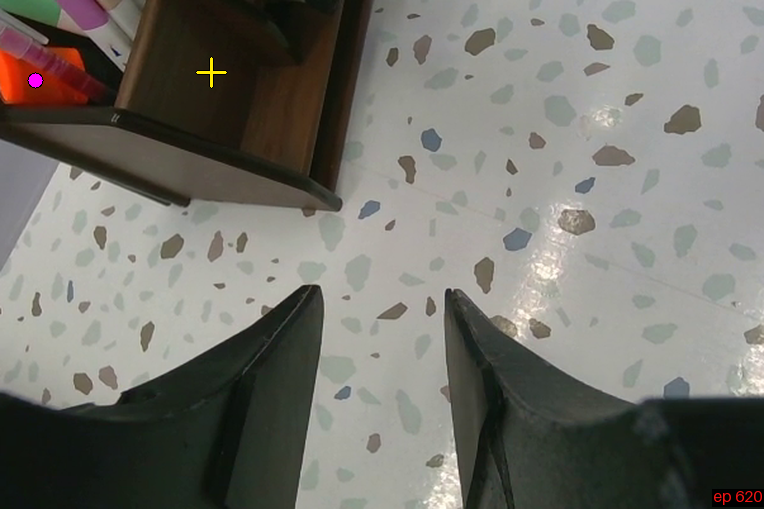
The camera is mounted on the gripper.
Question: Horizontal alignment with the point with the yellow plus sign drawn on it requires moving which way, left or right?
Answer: Should be left.

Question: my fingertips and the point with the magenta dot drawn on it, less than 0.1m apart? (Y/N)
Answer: N

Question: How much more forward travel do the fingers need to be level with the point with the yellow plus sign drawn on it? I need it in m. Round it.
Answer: Approximately 0.15m.

